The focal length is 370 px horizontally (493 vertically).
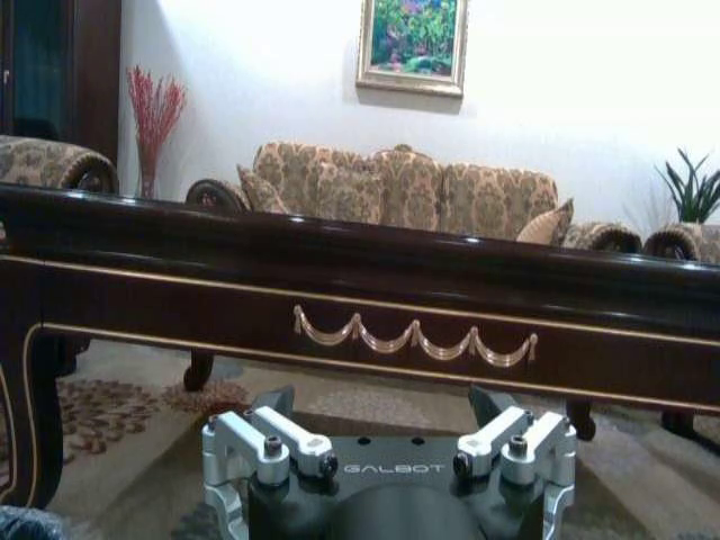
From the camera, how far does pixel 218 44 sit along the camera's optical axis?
266.9cm

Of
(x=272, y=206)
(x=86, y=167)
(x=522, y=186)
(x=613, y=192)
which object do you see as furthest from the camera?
(x=613, y=192)

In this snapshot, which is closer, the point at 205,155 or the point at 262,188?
the point at 262,188

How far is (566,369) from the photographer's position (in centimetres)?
66.4

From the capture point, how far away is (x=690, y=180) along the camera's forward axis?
2.370m

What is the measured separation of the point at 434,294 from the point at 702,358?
48.6cm

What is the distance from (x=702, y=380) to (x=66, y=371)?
6.112 ft

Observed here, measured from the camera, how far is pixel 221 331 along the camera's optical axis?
27.19 inches

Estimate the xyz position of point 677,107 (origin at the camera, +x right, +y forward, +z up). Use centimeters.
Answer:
(218.2, 251.8, 88.5)

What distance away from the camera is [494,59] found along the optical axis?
2.604 m

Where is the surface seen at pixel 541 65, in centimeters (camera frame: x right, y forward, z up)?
(126.9, 258.5, 113.0)

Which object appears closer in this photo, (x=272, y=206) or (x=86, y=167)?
(x=86, y=167)

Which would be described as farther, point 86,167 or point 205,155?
point 205,155

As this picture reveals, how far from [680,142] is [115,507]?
342.6 cm

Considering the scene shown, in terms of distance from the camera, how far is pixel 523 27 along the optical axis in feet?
8.458

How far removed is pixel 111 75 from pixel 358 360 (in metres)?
2.899

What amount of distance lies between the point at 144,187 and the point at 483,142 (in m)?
2.464

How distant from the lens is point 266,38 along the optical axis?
8.714 ft

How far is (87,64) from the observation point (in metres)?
2.405

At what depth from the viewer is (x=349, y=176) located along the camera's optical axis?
229.3 centimetres

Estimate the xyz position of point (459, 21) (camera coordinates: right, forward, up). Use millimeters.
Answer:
(680, 2575, 1357)

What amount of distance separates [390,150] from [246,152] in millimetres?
1065

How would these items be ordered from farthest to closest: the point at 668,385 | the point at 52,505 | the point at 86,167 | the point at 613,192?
the point at 613,192 > the point at 86,167 > the point at 52,505 > the point at 668,385
